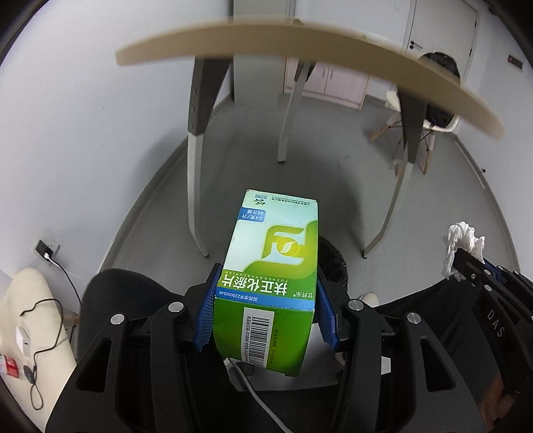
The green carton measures 4.5 cm across.
